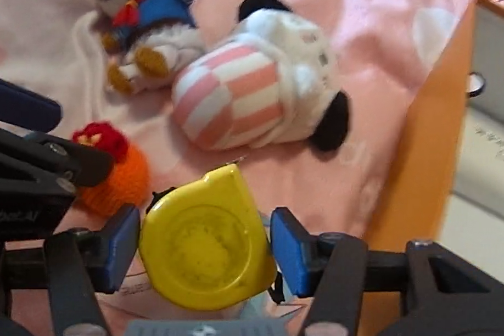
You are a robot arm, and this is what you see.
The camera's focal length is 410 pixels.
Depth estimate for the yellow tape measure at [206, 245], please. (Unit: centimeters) 13.8
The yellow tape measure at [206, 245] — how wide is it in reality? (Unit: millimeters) 44
